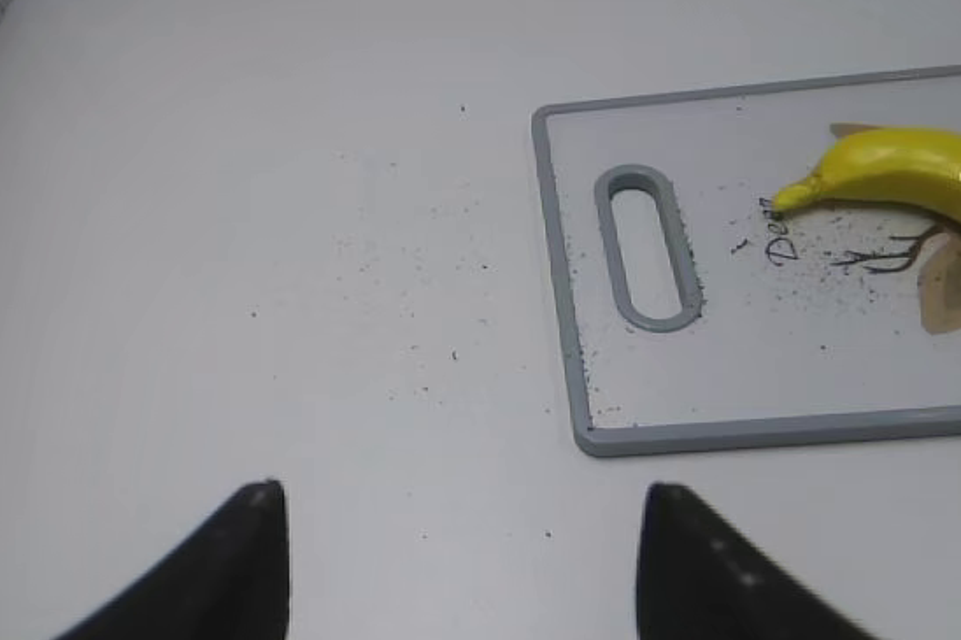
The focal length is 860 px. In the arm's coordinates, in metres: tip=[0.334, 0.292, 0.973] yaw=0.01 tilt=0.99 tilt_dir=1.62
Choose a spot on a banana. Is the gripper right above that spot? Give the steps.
Banana: at (939, 170)
Going straight down, the gripper lands: below the picture
Offset right in the picture ≈ 0.218 m
Offset up in the picture ≈ 0.255 m
Picture right, in the arm's axes = (cos(yaw), sin(yaw)) = (cos(0.01), sin(0.01)) = (1.000, 0.010)
Picture up, in the arm's axes = (-sin(yaw), cos(yaw)) = (-0.010, 1.000)
Move = offset right × picture right + offset up × picture up = 0.218 × (1.000, 0.010) + 0.255 × (-0.010, 1.000) = (0.215, 0.257) m
Goal = tip + move = (0.334, 0.292) + (0.215, 0.257) = (0.549, 0.549) m
Distance to move = √(0.215² + 0.257²) = 0.335 m
Lined up (within 0.02 m)? 0.335 ≥ 0.02, so no
